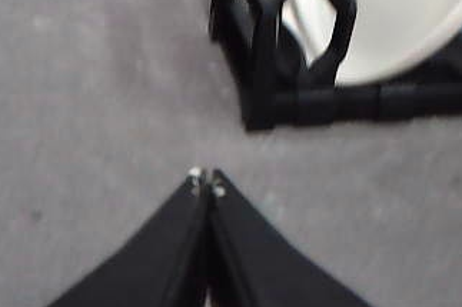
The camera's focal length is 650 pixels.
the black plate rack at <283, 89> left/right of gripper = right
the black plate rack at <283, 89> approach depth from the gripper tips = 0.24 m
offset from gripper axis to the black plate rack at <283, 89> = right 0.05 m; down 0.08 m
